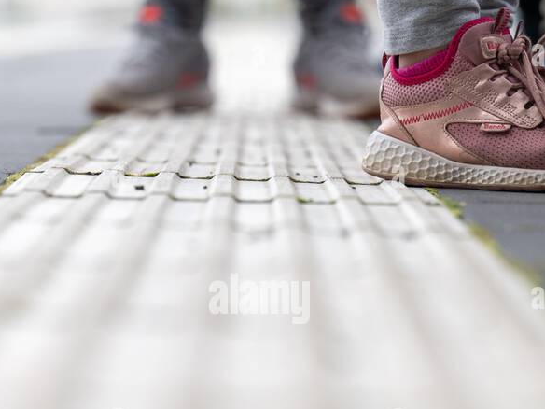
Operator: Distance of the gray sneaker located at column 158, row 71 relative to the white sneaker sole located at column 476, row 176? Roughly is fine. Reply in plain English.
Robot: The real-world distance between the white sneaker sole located at column 476, row 176 and the gray sneaker located at column 158, row 71 is approximately 0.8 meters.
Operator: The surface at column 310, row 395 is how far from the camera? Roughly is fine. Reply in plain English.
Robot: The surface at column 310, row 395 is at a depth of 0.9 meters.
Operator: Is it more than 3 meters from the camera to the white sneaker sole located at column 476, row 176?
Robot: no
